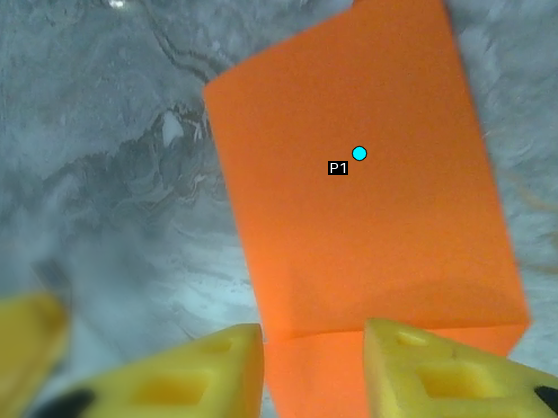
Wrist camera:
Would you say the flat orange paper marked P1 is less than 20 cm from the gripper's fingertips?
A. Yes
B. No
A.
